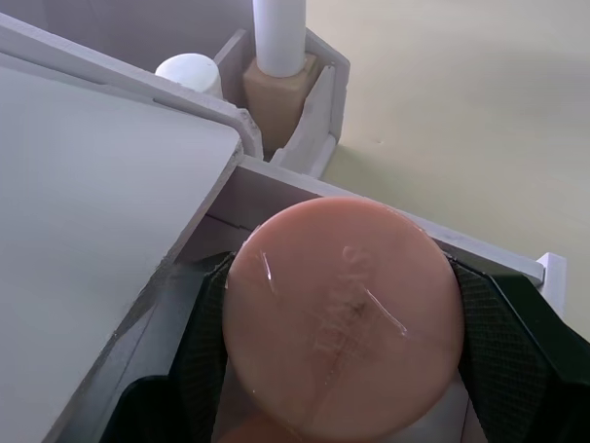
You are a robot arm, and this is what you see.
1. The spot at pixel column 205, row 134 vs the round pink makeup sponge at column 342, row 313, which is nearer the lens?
That would be the round pink makeup sponge at column 342, row 313.
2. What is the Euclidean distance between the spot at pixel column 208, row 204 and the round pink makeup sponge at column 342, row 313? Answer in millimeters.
Looks like 45 millimeters.
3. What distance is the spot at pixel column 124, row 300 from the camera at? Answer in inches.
About 3.2 inches.
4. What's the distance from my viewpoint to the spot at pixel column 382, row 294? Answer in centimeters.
I'd say 7.9 centimeters.
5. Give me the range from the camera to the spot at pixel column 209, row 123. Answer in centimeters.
Approximately 11.0 centimeters.
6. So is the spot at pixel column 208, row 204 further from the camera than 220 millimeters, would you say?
No.
